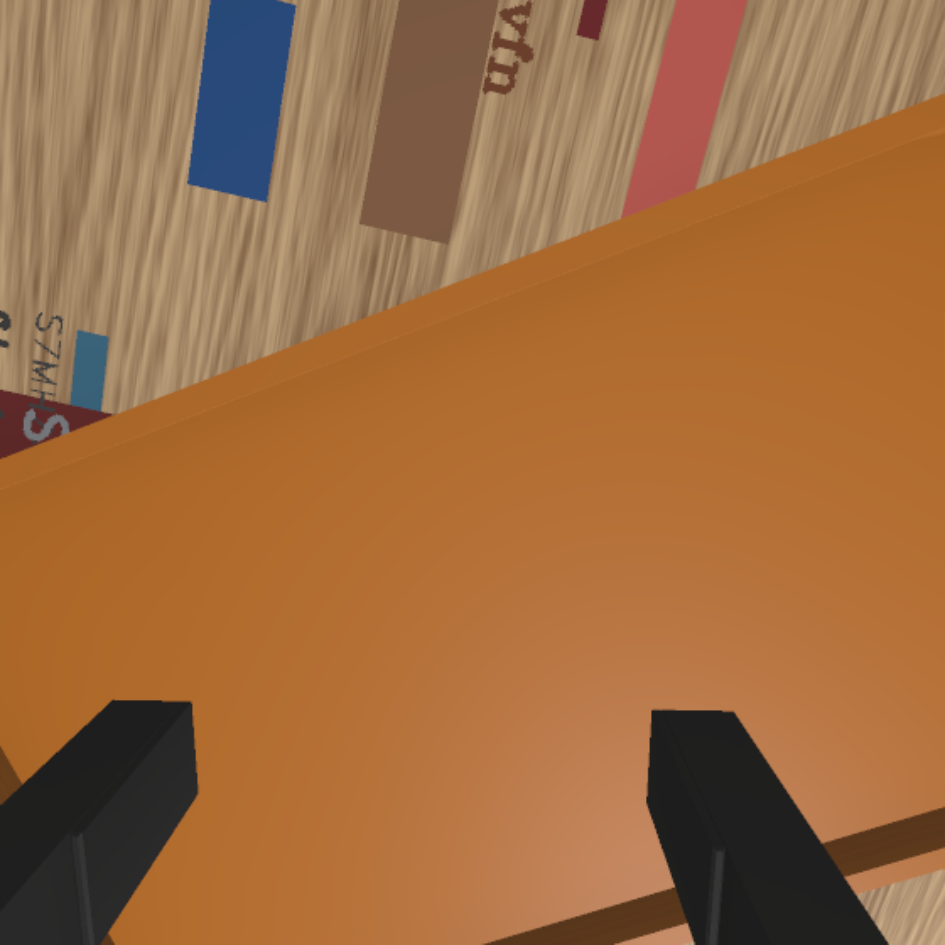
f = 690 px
Question: What's the horizontal offset of the tray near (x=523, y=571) from the tool tip in this view?
Answer: 2.2 cm to the right

Question: how much up/down does the arm need to go, in the gripper's frame, to face the tray straight on
Answer: 2.1 cm up

Question: Which way is pixel (x=883, y=164), left or right of the gripper jaws?
Answer: right

Question: How much lateral travel brings the tool tip in line with pixel (x=756, y=525)?
Answer: 8.0 cm to the right

Question: In this picture, pixel (x=66, y=525) is left of the gripper or right?
Answer: left

Question: How much approach distance remains between the fingertips and the tray?
Answer: approx. 4.6 cm

